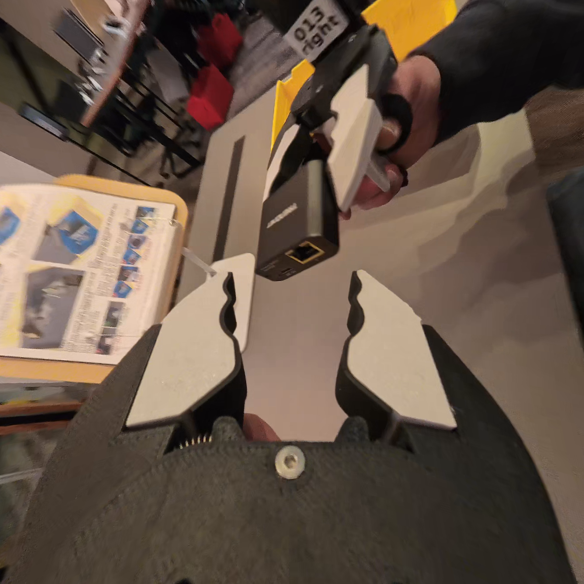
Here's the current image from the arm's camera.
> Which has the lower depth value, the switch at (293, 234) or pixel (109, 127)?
the switch at (293, 234)
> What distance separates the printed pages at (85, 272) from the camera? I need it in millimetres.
approx. 395 mm
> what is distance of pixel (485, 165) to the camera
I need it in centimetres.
approx. 32.0 cm
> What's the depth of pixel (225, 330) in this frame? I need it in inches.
approx. 3.4 in
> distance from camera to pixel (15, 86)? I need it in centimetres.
approx. 455.6 cm
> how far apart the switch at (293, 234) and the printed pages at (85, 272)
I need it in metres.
approx. 0.432 m
